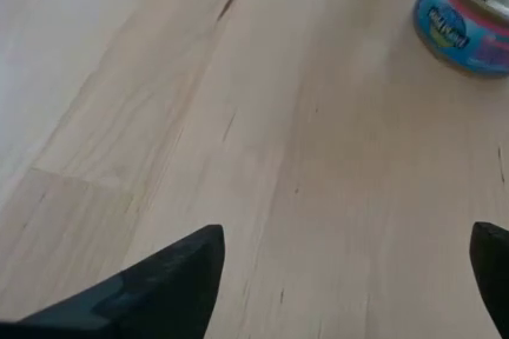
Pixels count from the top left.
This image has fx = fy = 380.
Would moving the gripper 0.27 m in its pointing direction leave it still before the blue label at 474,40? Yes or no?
No.

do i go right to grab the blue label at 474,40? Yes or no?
Yes.

